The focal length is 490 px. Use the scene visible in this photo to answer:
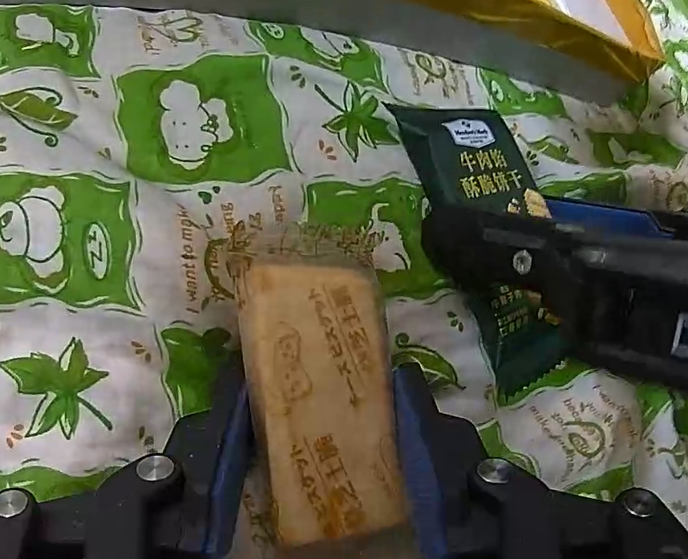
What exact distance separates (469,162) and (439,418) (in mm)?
85

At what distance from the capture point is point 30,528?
0.196ft

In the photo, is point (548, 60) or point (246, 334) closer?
point (246, 334)

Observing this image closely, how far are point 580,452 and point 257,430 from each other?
0.333ft

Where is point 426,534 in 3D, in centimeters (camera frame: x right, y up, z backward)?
(1.4, -4.3, -7.5)

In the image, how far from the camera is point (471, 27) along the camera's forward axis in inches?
6.05

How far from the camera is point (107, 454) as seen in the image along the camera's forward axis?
9.3 centimetres

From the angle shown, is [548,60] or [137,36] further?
[548,60]

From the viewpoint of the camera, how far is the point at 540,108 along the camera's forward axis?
0.185m

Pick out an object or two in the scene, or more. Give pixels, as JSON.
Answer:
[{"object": "clear wrapper", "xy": [318, 415]}]

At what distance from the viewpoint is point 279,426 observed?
99 millimetres

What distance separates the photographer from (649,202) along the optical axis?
0.550ft

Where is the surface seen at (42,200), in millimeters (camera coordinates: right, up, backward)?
(-76, 19, -106)

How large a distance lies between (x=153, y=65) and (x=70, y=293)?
0.068m

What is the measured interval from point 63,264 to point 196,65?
6.7 cm

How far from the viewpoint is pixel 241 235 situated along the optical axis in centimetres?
11.9

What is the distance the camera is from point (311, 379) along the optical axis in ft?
0.344

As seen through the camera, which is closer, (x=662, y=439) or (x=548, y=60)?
(x=662, y=439)
